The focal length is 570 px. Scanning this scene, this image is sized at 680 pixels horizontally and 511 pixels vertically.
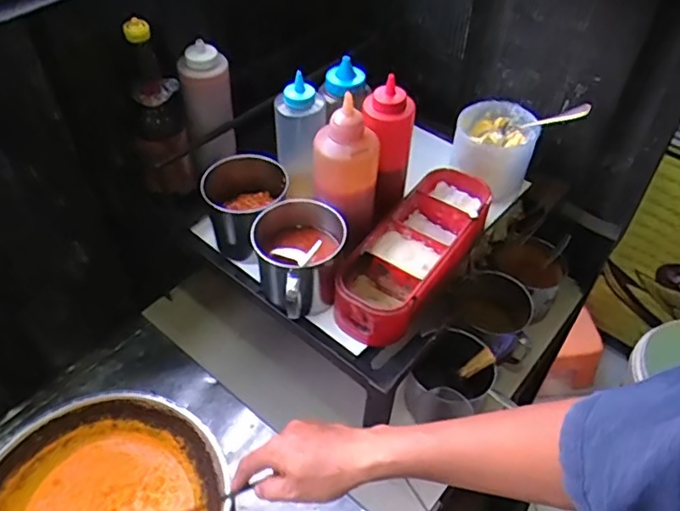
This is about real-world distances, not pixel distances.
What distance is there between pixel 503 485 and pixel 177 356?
70.3 cm

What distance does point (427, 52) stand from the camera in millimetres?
1064

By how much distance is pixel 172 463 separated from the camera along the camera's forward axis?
737mm

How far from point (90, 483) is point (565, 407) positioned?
1.949 ft

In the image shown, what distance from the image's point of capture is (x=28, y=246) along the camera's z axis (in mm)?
798

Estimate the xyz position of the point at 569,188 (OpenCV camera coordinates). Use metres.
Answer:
(0.418, -0.123, 1.037)

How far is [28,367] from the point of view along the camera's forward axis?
955 mm

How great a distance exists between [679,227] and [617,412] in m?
1.19

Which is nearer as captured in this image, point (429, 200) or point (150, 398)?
point (150, 398)

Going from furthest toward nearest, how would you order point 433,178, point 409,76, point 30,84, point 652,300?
point 652,300, point 409,76, point 433,178, point 30,84

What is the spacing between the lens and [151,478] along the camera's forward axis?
2.388 ft

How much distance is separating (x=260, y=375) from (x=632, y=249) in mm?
1037

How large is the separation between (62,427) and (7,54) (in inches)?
18.13

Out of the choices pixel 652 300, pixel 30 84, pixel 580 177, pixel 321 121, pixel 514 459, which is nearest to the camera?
pixel 514 459

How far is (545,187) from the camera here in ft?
3.40

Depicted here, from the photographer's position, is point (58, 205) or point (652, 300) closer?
point (58, 205)

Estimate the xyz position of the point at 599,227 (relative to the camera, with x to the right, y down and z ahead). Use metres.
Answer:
(0.462, -0.051, 1.014)

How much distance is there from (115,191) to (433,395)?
1.941 ft

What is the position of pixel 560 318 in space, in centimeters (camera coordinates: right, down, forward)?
(41.0, 11.8, 106.0)

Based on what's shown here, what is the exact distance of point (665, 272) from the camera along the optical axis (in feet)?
4.75

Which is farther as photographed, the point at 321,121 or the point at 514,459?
the point at 321,121

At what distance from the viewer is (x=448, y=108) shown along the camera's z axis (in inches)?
45.68

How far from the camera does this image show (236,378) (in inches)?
41.03
